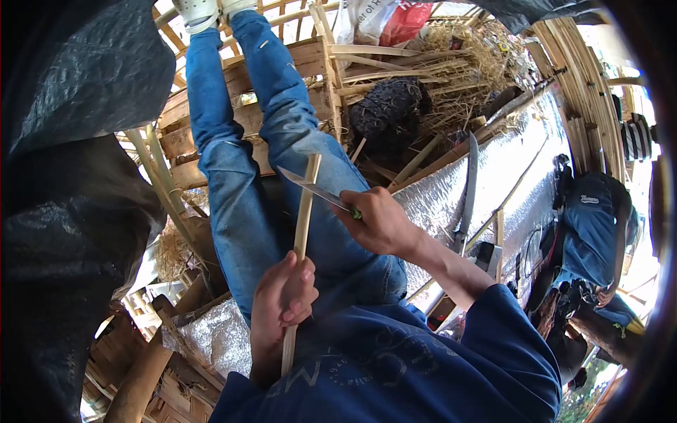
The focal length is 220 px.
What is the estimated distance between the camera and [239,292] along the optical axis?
333 millimetres

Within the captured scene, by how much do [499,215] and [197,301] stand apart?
1134mm

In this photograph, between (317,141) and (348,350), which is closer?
(348,350)

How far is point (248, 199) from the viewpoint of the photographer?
353mm

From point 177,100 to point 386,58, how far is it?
34.95 inches

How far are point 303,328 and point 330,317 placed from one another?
49 millimetres

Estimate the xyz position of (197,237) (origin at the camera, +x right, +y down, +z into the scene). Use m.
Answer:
(-0.415, 0.086, 0.554)

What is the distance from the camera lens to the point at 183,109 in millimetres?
502

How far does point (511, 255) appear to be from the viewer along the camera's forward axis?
1.824 ft

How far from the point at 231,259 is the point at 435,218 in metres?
0.455

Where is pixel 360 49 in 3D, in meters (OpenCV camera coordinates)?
(0.103, -0.669, 0.731)

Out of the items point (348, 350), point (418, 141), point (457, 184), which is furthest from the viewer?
point (418, 141)

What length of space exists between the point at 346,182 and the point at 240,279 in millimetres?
243

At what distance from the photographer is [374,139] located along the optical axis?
0.716 metres

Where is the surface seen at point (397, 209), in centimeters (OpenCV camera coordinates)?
(7.7, 0.1, 26.5)

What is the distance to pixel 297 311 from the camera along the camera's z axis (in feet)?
0.712

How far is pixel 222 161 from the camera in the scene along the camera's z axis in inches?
13.48

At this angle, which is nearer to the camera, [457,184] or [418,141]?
[457,184]

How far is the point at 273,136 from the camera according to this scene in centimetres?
36.7

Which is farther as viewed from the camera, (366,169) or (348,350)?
(366,169)

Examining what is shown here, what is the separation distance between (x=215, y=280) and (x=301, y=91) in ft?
1.960

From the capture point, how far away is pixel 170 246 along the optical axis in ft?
2.344

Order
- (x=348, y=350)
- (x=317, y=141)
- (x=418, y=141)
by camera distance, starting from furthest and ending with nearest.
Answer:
(x=418, y=141) > (x=317, y=141) > (x=348, y=350)
